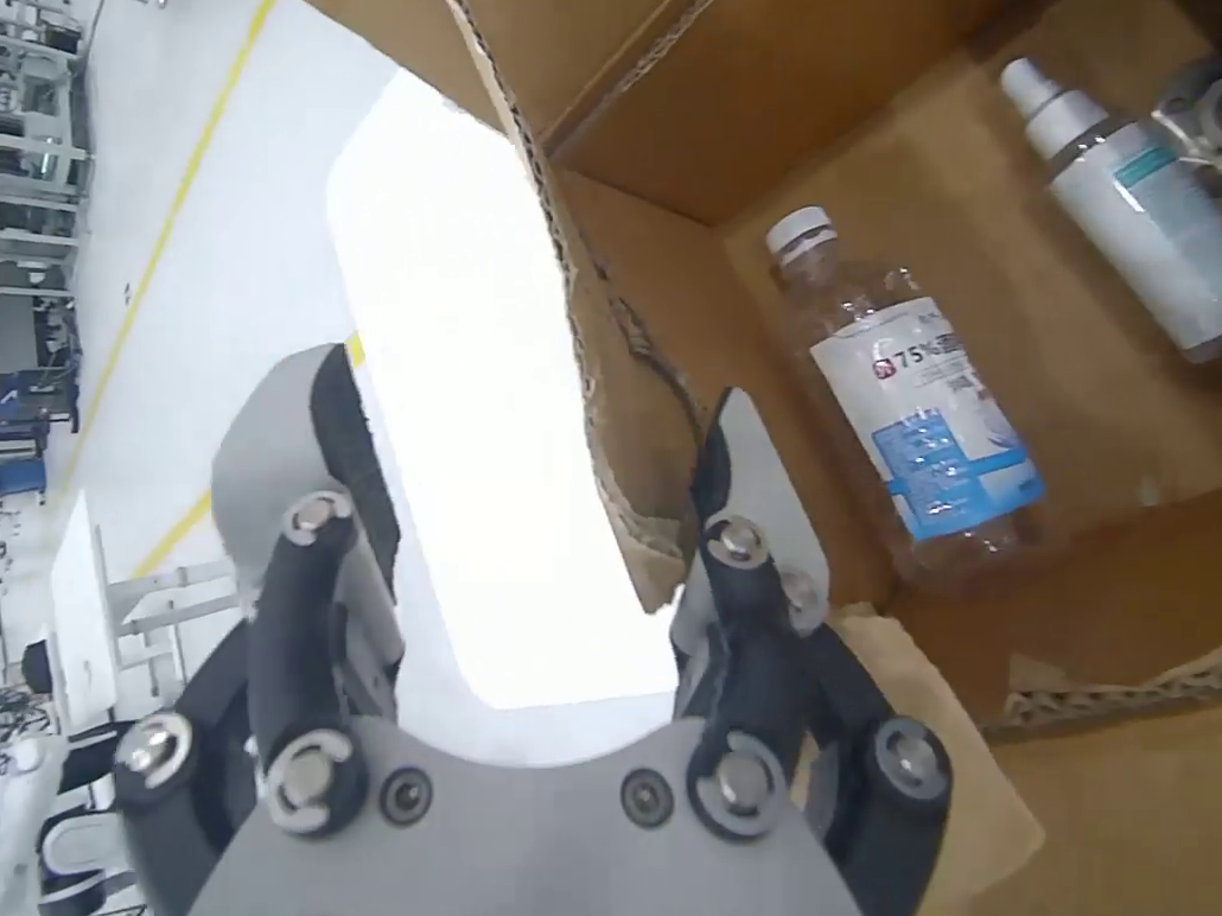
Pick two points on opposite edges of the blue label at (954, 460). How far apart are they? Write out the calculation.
True size ≈ 4.6 cm
Edges: (933, 411), (981, 522)
Apparent size = sqrt((981 - 933)^2 + (522 - 411)^2) = 121 px
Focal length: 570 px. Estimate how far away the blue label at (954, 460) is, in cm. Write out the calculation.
Distance = focal length * true size / apparent size = 570 * 4.6 / 121 = 21.7 cm
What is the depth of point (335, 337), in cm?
181.0
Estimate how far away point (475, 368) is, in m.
0.495
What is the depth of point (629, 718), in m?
1.066
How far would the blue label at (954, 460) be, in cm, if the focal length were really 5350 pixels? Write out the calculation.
Distance = focal length * true size / apparent size = 5350 * 4.6 / 121 = 203.4 cm
